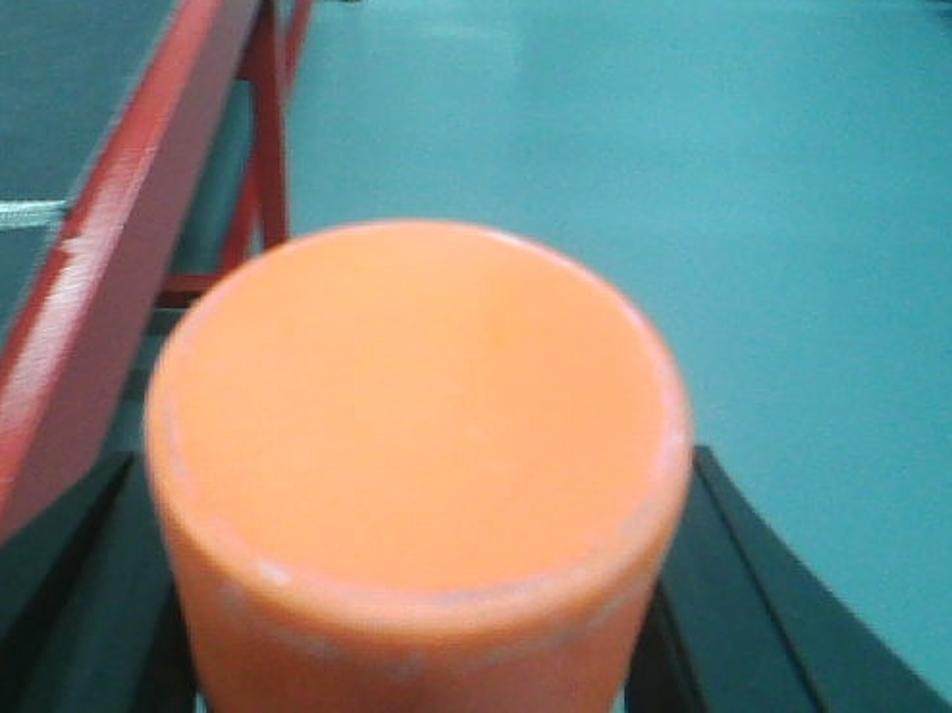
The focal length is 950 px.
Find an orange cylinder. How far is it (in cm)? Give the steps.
Position in the image: (417, 436)
Endpoints: (151, 481), (688, 481)
Apparent size = 688 - 151 = 537 px
Physical size ≈ 4.6 cm
Depth = focal length × physical size / apparent size = 950 × 4.6 / 537 = 8.1 cm
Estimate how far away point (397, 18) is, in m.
2.52
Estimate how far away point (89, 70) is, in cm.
74.3
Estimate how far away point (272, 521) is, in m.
0.08
